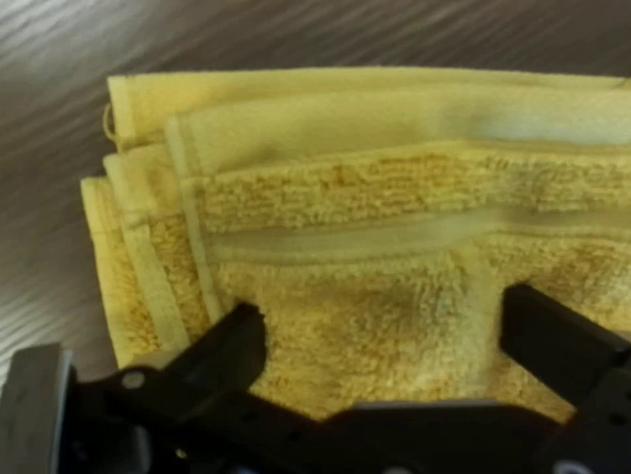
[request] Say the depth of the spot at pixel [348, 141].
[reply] 13.3 cm
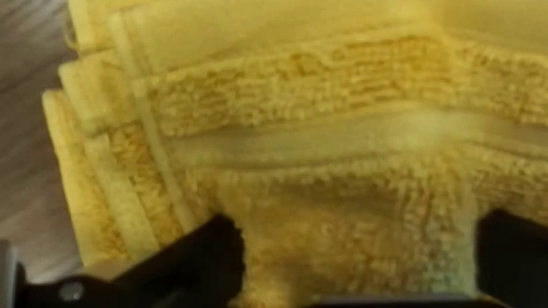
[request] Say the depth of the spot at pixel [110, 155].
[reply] 13.6 cm
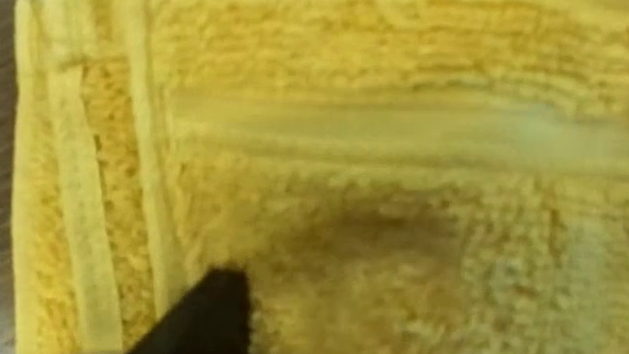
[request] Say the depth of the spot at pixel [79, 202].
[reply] 14.6 cm
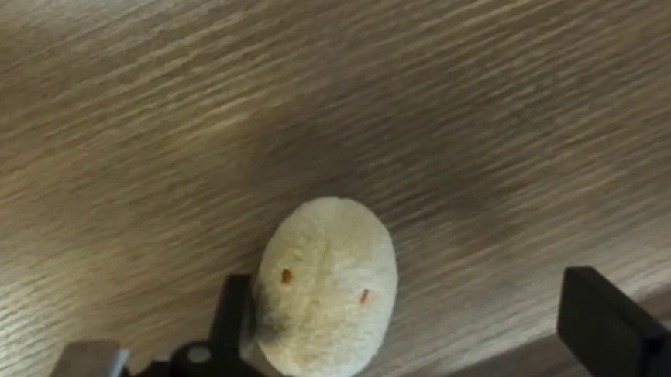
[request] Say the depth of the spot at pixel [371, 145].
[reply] 16.6 cm
